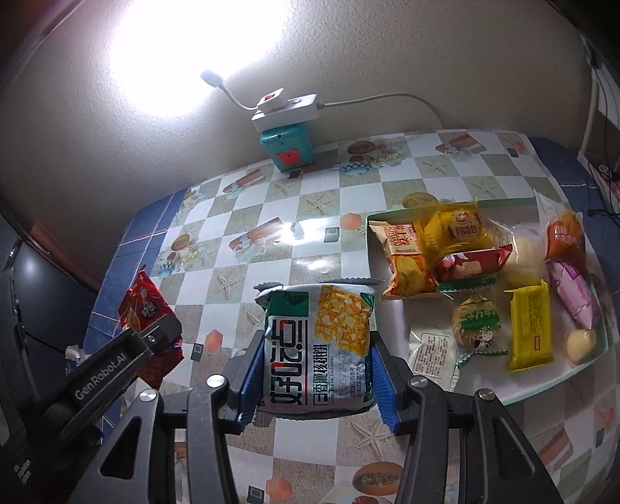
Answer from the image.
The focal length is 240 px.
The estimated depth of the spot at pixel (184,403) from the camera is 66 millimeters.
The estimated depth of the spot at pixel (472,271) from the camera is 194 millimeters.
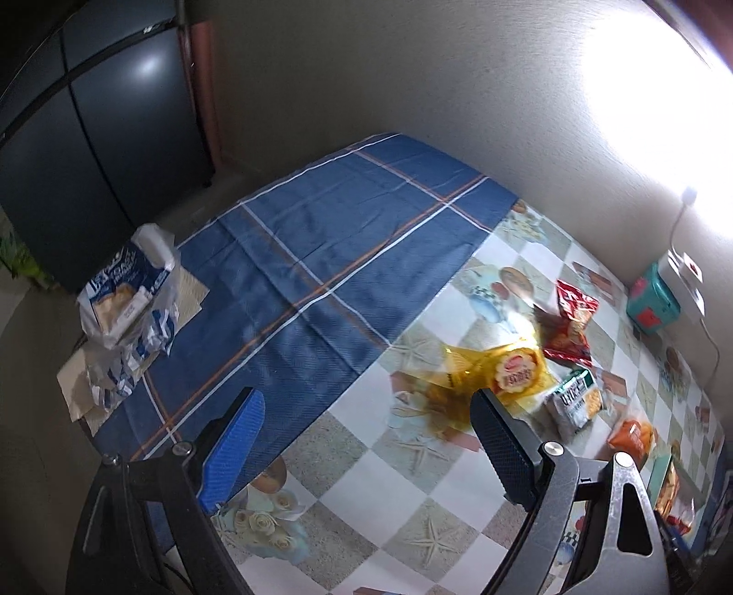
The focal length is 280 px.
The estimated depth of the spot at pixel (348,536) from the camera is 177 millimeters.
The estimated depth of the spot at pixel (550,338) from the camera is 274 millimeters.
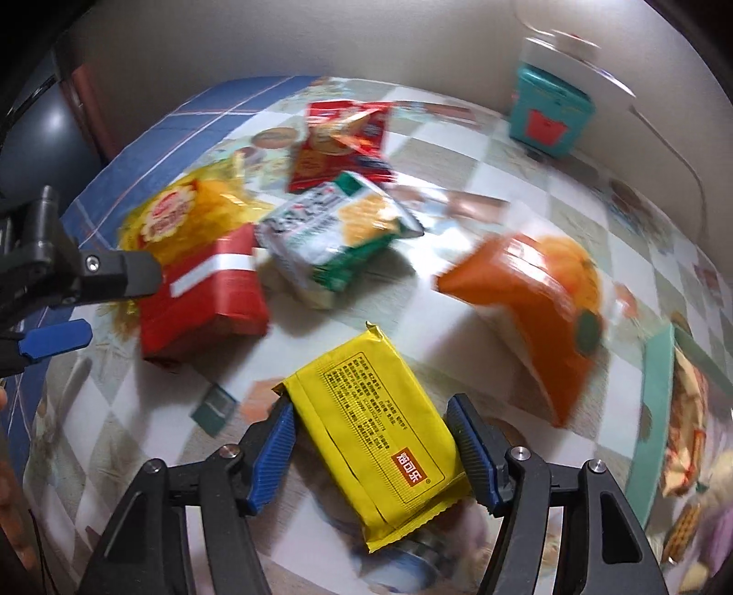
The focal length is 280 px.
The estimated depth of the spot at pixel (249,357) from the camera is 133 millimeters.
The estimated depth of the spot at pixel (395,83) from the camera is 277 millimeters.
